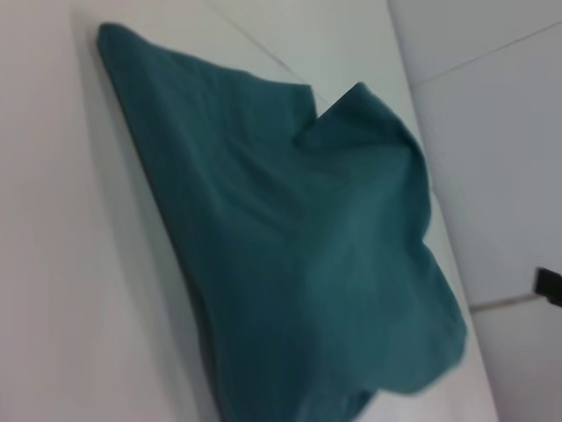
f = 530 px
The photo places the surface at (331, 153) at a depth of 38.8 centimeters.
Between the surface at (158, 176) and the surface at (472, 269), the one closer to the camera is the surface at (158, 176).
Comparing how far the surface at (364, 105) and the surface at (169, 360) are from the camera, the nearer is the surface at (169, 360).
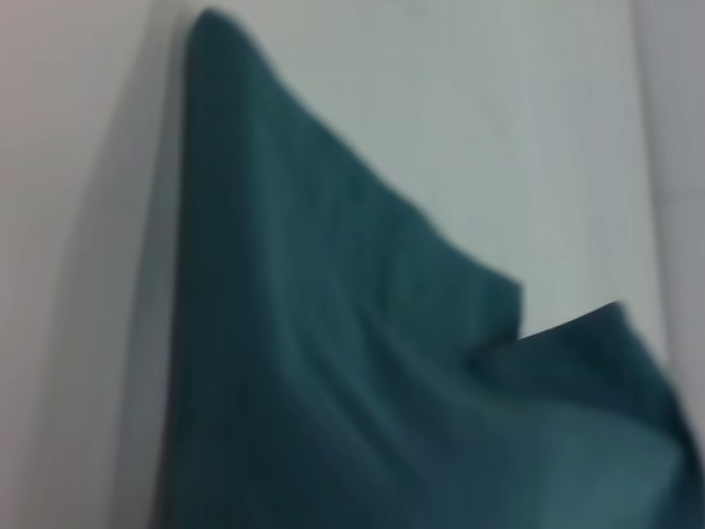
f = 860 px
The photo places the surface at (545, 50) at a depth of 63.3 centimeters.
Between the surface at (503, 30) and the surface at (661, 64), the one closer to the camera is the surface at (503, 30).
Comparing how far the surface at (330, 147) and the surface at (44, 223) are from the camera, the nearer is the surface at (44, 223).
